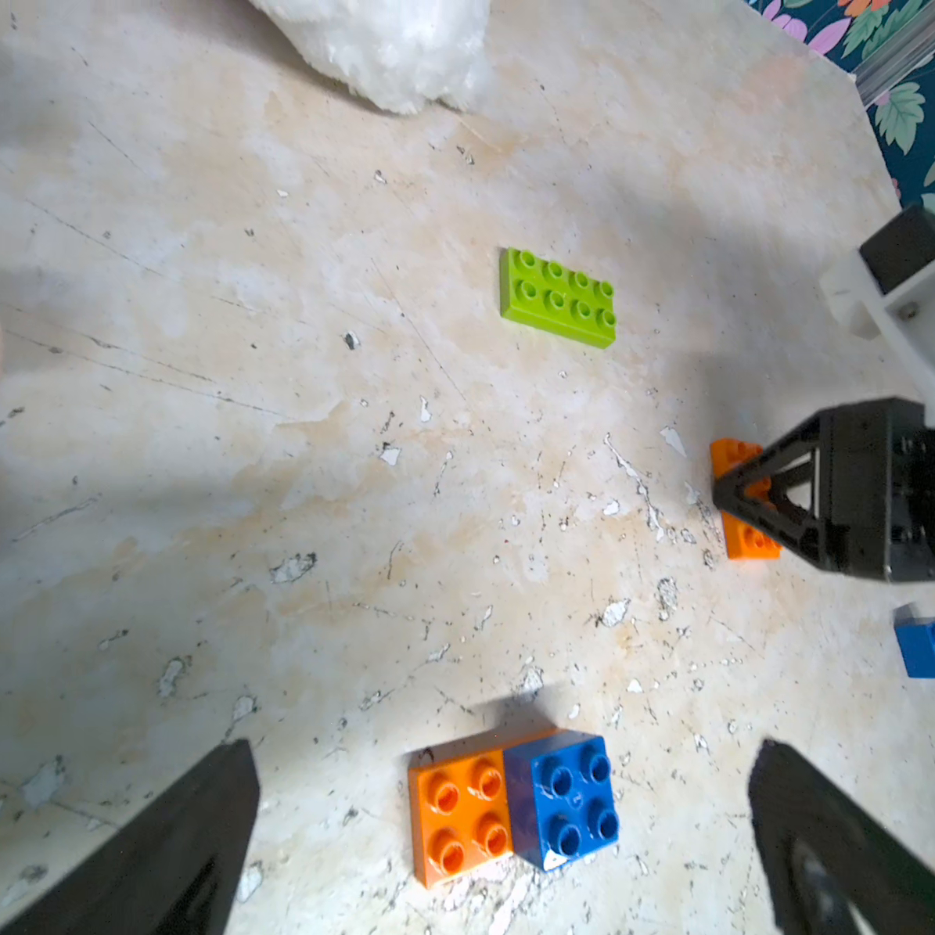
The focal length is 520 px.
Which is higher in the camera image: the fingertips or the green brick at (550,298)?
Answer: the green brick at (550,298)
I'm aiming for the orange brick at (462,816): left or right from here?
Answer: left
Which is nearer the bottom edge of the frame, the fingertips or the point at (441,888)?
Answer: the point at (441,888)
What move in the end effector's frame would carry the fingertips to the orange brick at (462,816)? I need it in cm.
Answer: left by 1.6 centimetres, down by 8.7 centimetres, forward by 4.5 centimetres
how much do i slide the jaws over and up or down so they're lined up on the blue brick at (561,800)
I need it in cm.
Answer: right by 1.7 centimetres, down by 8.1 centimetres
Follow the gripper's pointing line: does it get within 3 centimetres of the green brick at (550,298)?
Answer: no
